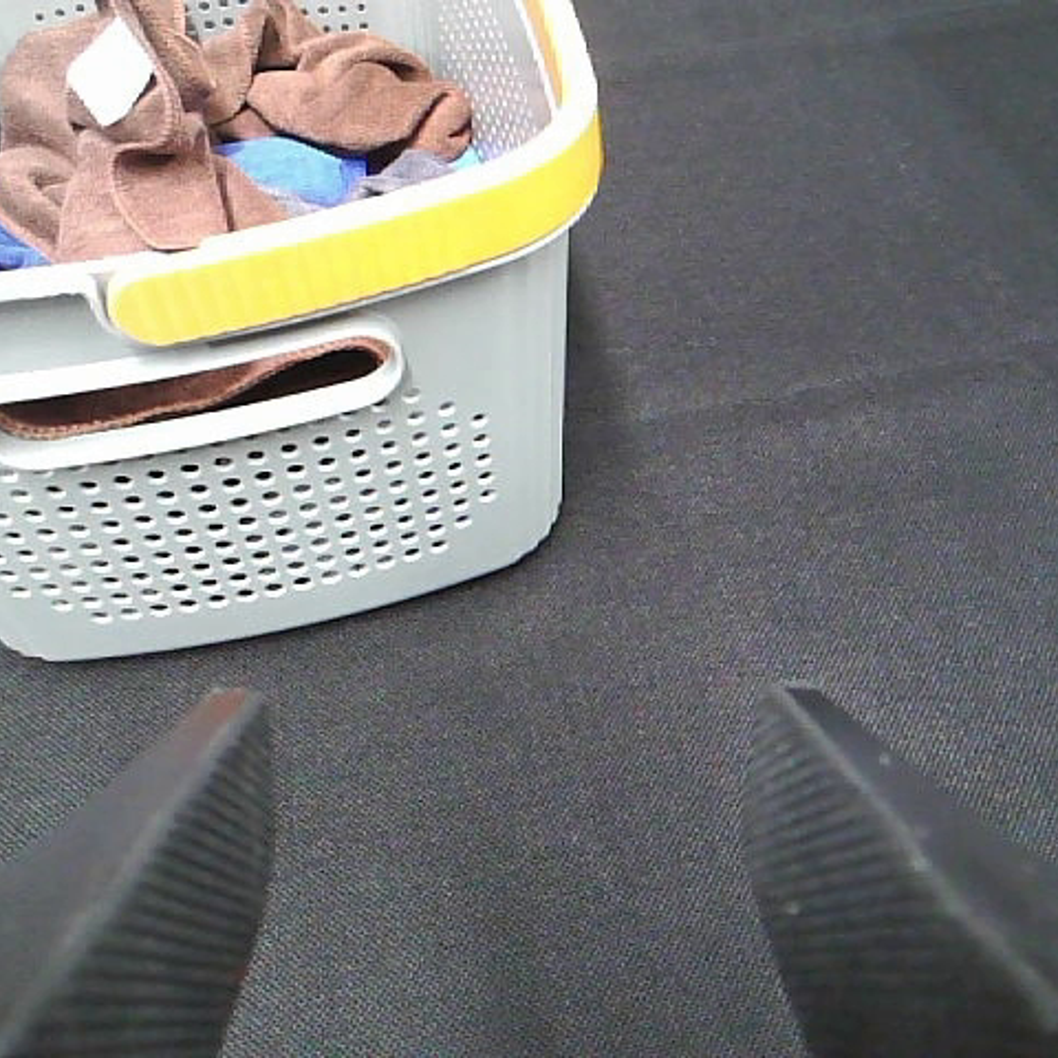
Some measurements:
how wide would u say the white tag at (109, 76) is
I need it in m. I'd put it at 0.032 metres.
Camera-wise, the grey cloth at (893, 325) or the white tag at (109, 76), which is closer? It's the white tag.
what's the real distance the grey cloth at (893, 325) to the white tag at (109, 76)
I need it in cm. ~35.2 centimetres
